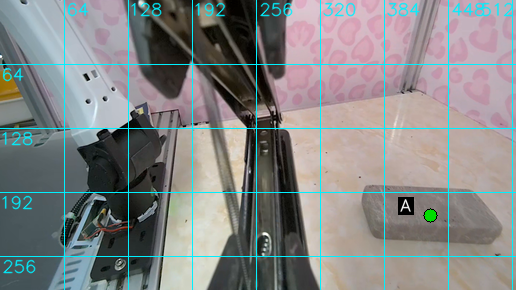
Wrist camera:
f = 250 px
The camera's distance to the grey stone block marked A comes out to 332mm.
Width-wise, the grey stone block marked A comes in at 72mm.
